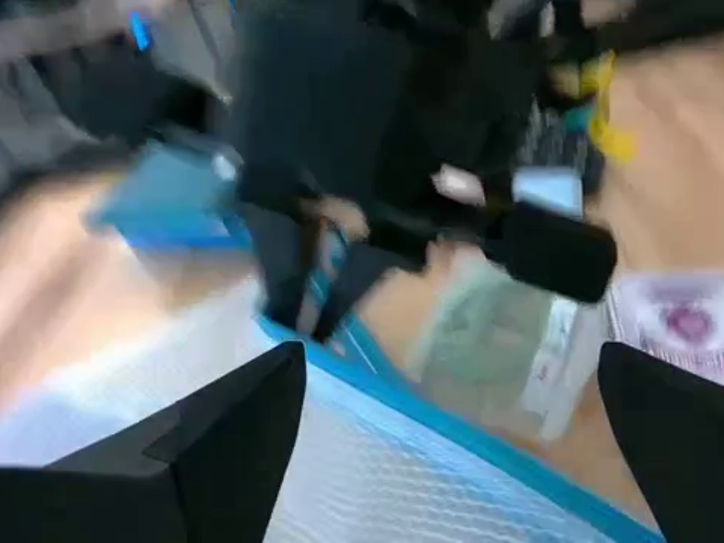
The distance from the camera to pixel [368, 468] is 8.6 inches.
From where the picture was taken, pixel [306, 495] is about 8.5 inches away.
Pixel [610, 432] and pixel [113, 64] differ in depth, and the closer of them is pixel [113, 64].
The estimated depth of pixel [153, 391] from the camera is 11.3 inches.
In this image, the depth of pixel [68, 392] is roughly 12.0 inches.
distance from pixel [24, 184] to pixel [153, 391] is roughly 15.4 inches
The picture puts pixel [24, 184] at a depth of 21.7 inches.
